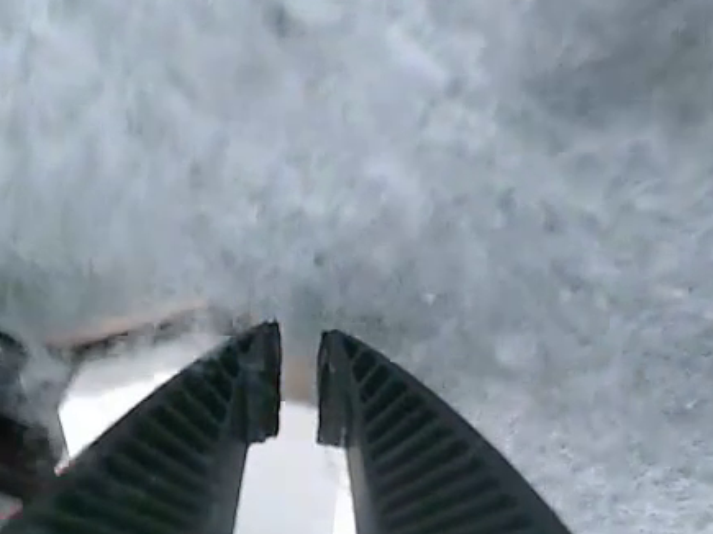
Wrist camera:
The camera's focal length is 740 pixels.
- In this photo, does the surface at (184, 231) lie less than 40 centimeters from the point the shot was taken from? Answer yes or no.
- Yes
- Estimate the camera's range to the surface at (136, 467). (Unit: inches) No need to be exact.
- Approximately 4 inches.
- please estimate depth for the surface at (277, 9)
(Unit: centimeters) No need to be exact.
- Somewhere near 16 centimeters.
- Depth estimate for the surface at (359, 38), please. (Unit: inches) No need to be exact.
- It's about 6 inches away.
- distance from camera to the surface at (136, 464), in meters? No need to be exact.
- Around 0.10 meters.
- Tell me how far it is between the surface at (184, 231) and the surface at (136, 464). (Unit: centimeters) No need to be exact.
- Roughly 11 centimeters in a straight line.
